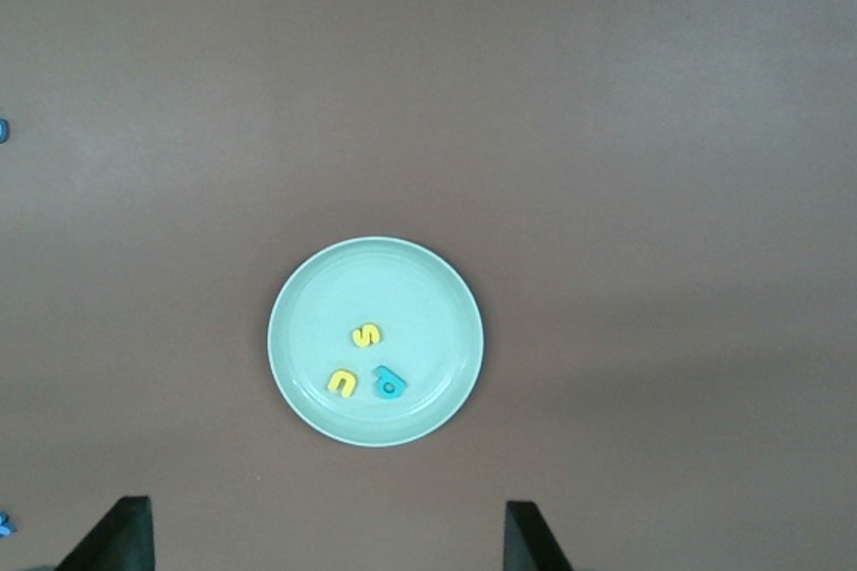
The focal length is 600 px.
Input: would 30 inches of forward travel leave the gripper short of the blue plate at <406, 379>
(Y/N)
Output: N
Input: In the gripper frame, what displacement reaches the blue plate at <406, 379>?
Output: Right: 1.8 inches, down: 2.7 inches, forward: 16.0 inches
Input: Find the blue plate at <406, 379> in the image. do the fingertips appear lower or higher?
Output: Lower
